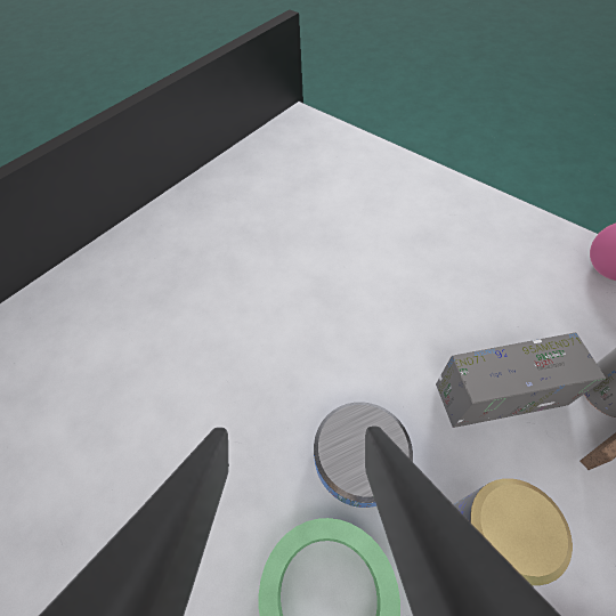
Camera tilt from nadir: 34°
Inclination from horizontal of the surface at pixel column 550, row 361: 0°
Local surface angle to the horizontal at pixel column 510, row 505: 0°
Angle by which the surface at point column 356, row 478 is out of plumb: 90°
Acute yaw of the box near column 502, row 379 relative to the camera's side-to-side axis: 11°
